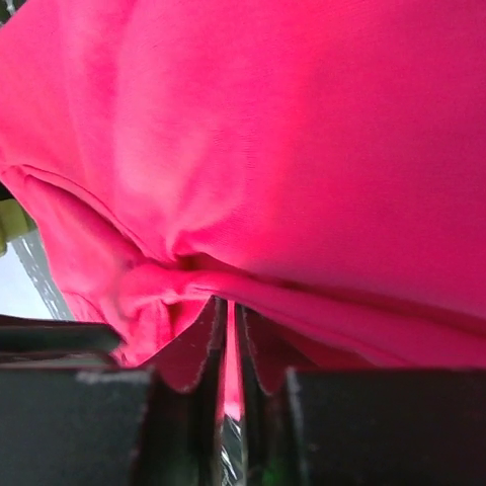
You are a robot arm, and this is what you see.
The pink cloth @ (333, 166) left of the gripper? No.
